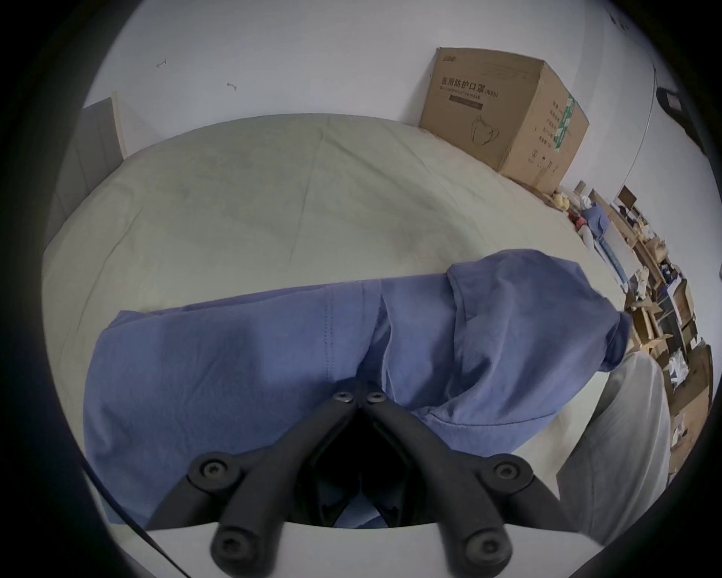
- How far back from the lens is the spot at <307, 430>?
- 6 centimeters, roughly.
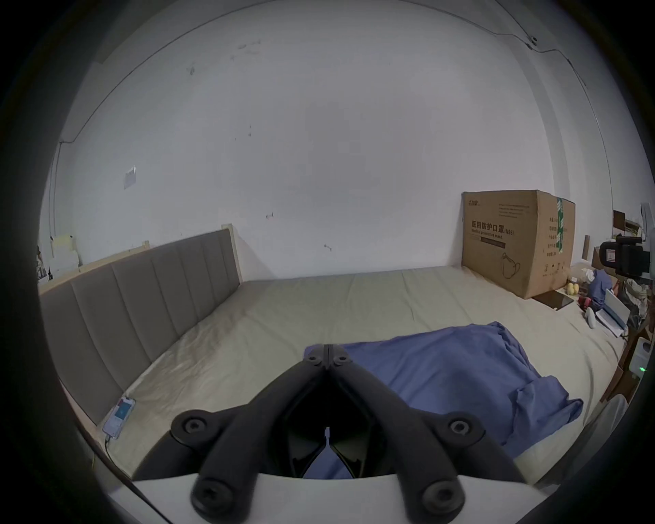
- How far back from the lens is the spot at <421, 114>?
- 90 centimeters, roughly.
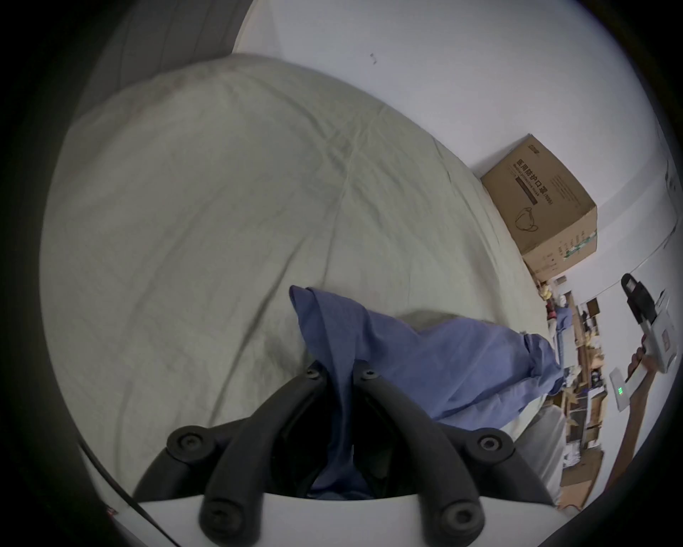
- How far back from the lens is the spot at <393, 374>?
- 14 centimeters, roughly.
